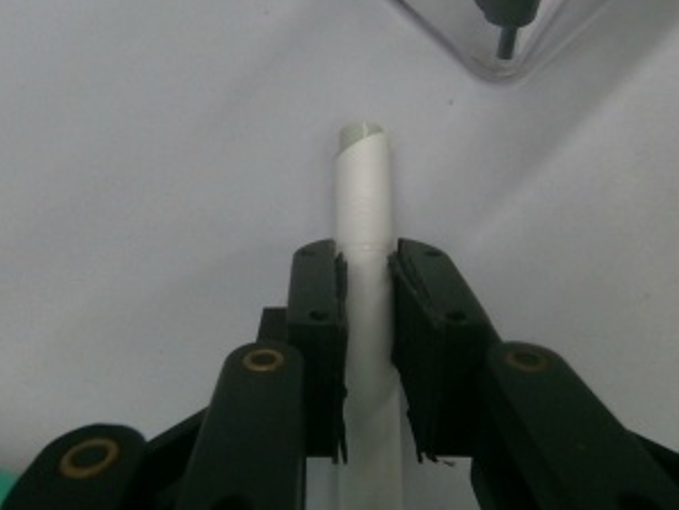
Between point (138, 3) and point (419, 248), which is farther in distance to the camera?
point (138, 3)

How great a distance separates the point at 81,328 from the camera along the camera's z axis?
11.0cm

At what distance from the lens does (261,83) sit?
0.124m

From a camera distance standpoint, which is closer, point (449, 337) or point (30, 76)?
point (449, 337)

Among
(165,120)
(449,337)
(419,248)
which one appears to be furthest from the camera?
(165,120)

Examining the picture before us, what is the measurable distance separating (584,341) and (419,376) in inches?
2.05

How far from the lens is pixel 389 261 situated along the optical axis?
0.308ft

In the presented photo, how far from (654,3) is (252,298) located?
0.128 meters

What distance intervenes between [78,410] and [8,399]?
1.7cm

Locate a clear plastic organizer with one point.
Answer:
(565, 35)

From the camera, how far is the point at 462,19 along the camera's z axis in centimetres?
12.9

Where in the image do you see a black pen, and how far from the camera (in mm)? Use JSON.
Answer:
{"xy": [510, 10], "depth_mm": 108}

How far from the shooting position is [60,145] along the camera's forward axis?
119 millimetres

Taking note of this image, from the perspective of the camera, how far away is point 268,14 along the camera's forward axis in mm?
128

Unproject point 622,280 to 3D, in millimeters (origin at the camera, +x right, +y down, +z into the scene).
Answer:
(65, 6, 116)

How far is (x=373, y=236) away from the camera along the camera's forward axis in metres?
0.094

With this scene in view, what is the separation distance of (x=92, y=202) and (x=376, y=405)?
0.270 ft

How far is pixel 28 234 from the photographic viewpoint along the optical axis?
0.114m

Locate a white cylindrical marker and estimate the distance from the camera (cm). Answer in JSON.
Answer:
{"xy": [362, 197], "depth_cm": 9.6}

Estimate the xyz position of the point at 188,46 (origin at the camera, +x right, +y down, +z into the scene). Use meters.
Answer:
(-0.039, -0.054, 0.126)
